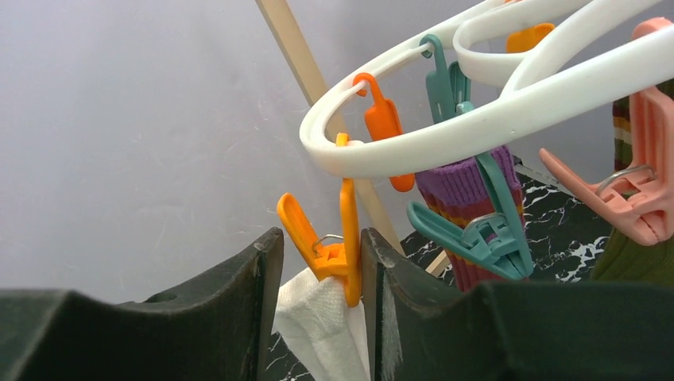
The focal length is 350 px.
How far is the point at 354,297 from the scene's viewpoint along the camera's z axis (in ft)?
0.490

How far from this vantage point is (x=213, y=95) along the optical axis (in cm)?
47.9

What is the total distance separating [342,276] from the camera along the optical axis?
150 mm

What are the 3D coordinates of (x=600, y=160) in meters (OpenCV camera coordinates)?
(0.428, -0.054, 0.554)

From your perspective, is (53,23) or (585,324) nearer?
(585,324)

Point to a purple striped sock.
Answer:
(465, 186)

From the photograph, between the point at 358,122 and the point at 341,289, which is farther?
the point at 358,122

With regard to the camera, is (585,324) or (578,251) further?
(578,251)

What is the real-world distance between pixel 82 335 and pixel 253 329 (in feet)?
0.202

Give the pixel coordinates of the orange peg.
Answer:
[348,238]

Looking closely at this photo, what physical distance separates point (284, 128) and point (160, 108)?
6.80 inches

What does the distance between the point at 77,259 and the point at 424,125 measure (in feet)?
1.979

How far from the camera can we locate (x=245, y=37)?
1.523 ft

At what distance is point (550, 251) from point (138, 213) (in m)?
0.642

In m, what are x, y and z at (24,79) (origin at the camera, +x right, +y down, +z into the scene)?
(-0.366, -0.134, 0.398)

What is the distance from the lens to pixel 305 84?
1.155 ft

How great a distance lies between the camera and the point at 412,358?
58 mm

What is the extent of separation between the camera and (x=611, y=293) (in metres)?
0.034

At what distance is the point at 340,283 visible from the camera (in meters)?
0.151
